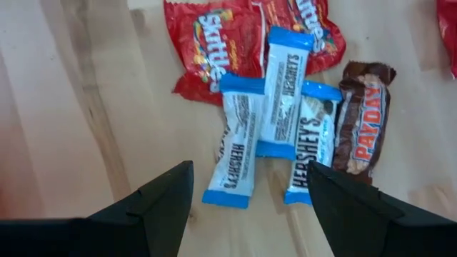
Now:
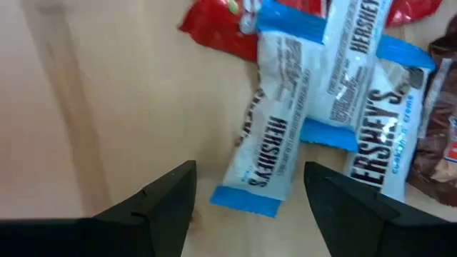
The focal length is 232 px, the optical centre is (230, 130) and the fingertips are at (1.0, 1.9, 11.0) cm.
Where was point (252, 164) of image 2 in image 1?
[226, 173]
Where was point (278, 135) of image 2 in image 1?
[239, 155]
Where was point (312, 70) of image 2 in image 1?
[257, 112]
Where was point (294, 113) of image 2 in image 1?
[248, 139]
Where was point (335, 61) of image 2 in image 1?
[273, 103]
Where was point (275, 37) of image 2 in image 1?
[231, 95]
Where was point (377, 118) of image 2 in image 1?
[306, 136]
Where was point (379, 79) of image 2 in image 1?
[305, 110]
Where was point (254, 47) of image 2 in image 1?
[220, 100]
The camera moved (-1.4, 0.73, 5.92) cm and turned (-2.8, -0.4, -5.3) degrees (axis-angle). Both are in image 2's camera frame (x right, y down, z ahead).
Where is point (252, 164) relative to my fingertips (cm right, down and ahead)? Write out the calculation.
Same point in image 1: (226, 173)
Lens distortion: small
Corrected for the turn = (226, 173) rotated by (2.8, 0.4, 5.3) degrees = (224, 161)
Disparity in x = 224 - 252 = -28 px
Pixels from centre = 224 - 230 = -6 px
Depth = (focal length * move right - pixels from centre * move ahead) / disparity = (232 * (-1.4) - (-6) * 5.92) / (-28) = (-324.8 - (-35.52)) / (-28) = -289.28 / (-28) = 10.3 cm
Right of the camera = (x - centre x) * depth / focal length = (252 - 230) * 10.3 / 232 = 1.0 cm
Down from the camera = (y - centre y) * depth / focal length = (164 - 130) * 10.3 / 232 = 1.5 cm
From the fingertips = (right, down, depth) - fingertips = (1.0, 1.5, 10.3) - (1.0, 1.9, 11.0) = (0.0, -0.4, -0.7) cm
If I closed now, would that point be between the fingertips? yes
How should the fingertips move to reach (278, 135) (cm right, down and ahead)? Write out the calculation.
Same point in image 1: (239, 155)
Lens distortion: small
Corrected for the turn = (239, 155) rotated by (2.8, 0.4, 5.3) degrees = (239, 144)
Disparity in x = 239 - 278 = -39 px
Pixels from centre = 239 - 230 = 9 px
Depth = (focal length * move right - pixels from centre * move ahead) / disparity = (232 * (-1.4) - 9 * 5.92) / (-39) = (-324.8 - 53.28) / (-39) = -378.08 / (-39) = 9.7 cm
Right of the camera = (x - centre x) * depth / focal length = (278 - 230) * 9.7 / 232 = 2.0 cm
Down from the camera = (y - centre y) * depth / focal length = (135 - 130) * 9.7 / 232 = 0.2 cm
From the fingertips = (right, down, depth) - fingertips = (2.0, 0.2, 9.7) - (1.0, 1.9, 11.0) = (1.0, -1.7, -1.3) cm
If I closed now, would that point be between the fingertips? no
